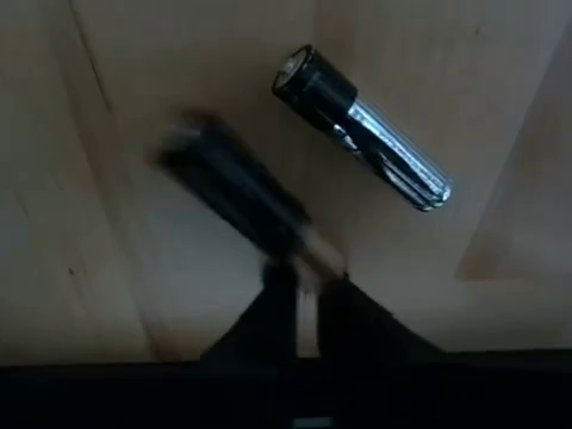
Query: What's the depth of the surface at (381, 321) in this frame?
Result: Roughly 7.3 centimetres from the viewpoint.
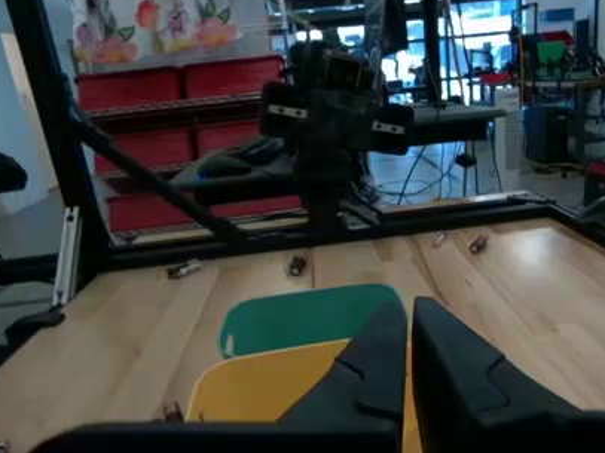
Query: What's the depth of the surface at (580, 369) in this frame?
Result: Roughly 37.7 centimetres from the viewpoint.
